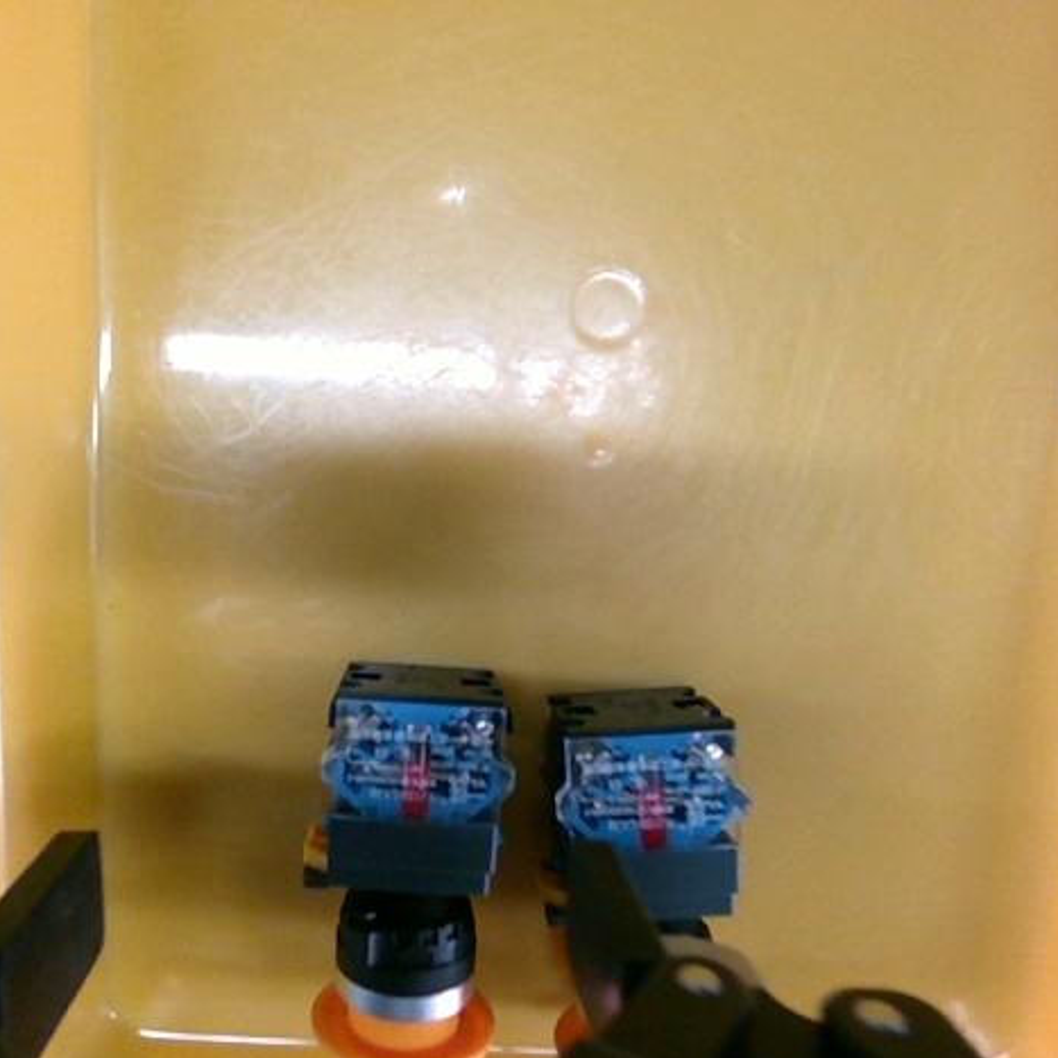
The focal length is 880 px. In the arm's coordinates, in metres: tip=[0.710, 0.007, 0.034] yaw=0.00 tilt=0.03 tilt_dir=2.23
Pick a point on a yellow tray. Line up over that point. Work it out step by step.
Yellow tray: at (465, 411)
Where the gripper would land: (344, 850)
Gap right in the picture ≈ 0.025 m
Gap up in the picture ≈ 0.086 m
Picture right, in the arm's axes = (cos(yaw), sin(yaw)) = (cos(0.00), sin(0.00)) = (1.000, 0.000)
Picture up, in the arm's axes = (-sin(yaw), cos(yaw)) = (0.000, 1.000)
Move = gap right · picture right + gap up · picture up = 0.025 · (1.000, 0.000) + 0.086 · (0.000, 1.000) = (0.025, 0.086) m
Target = tip + move = (0.710, 0.007) + (0.025, 0.086) = (0.735, 0.093) m
Length of the move = √(0.025² + 0.086²) = 0.090 m
Lined up before the move (within 0.02 m)? 0.090 ≥ 0.02, so no
